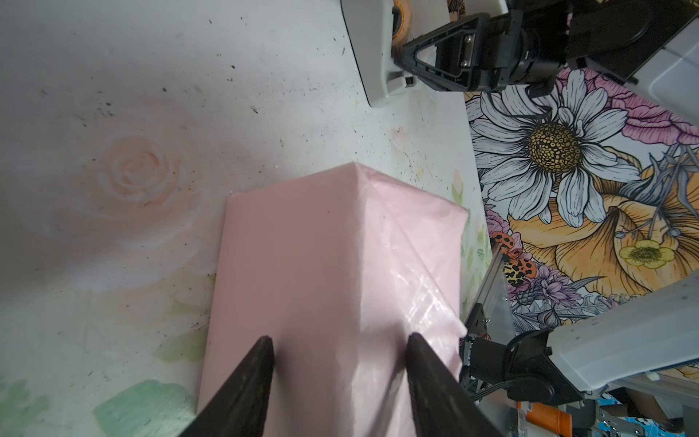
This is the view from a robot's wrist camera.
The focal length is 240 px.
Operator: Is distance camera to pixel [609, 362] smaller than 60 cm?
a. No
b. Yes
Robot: b
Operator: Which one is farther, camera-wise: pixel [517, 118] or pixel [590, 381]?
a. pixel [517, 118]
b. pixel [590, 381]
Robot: a
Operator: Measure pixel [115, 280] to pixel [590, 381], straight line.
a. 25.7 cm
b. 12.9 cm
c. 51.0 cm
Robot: c
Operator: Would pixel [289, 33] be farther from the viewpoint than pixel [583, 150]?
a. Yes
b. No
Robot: b
